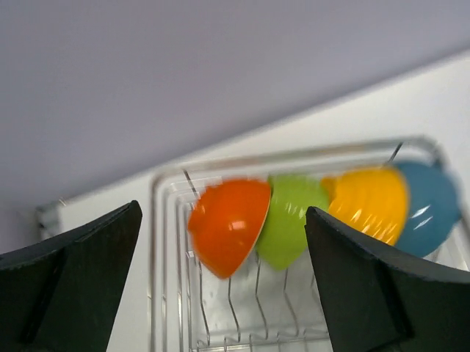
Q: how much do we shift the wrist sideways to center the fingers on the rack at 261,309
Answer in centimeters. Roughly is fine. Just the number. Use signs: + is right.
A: 4
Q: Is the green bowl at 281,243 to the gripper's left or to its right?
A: right
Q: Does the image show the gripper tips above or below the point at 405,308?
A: above
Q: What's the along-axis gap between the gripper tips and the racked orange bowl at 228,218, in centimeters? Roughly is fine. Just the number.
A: 6
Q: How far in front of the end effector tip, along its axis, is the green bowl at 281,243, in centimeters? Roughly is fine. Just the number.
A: 4
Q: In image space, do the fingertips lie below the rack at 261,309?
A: no
